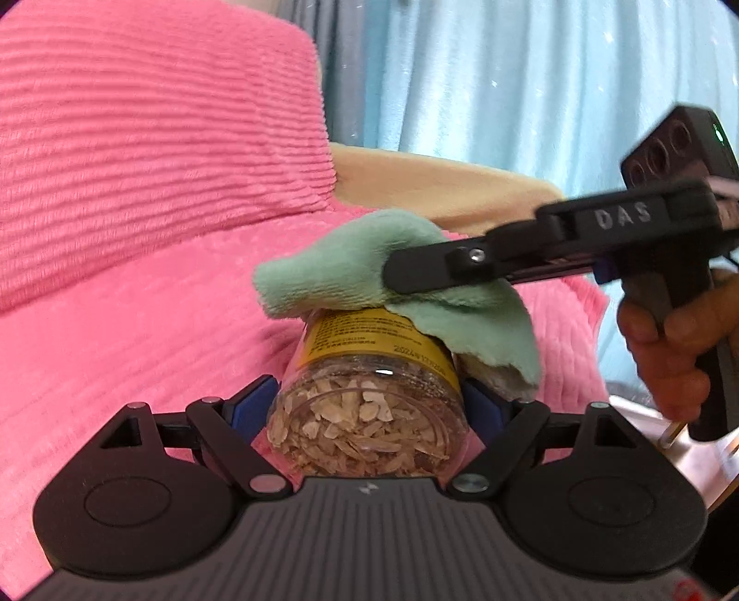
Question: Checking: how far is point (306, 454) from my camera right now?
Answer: It's 0.112 m away.

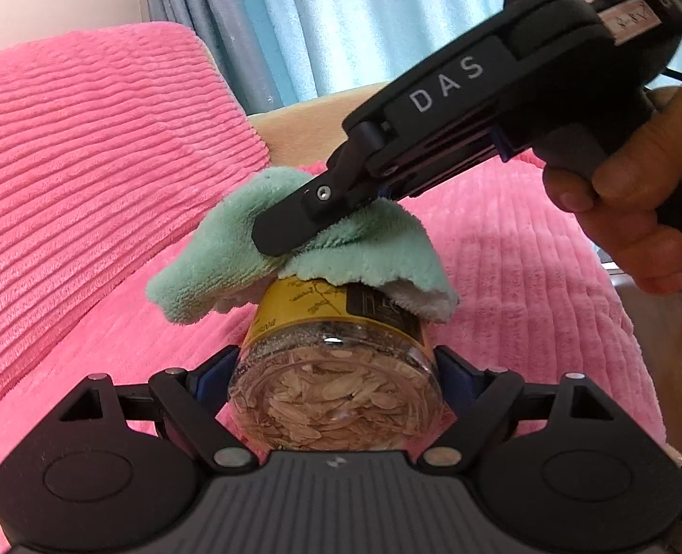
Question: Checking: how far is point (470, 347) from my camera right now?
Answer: It's 0.179 m away.

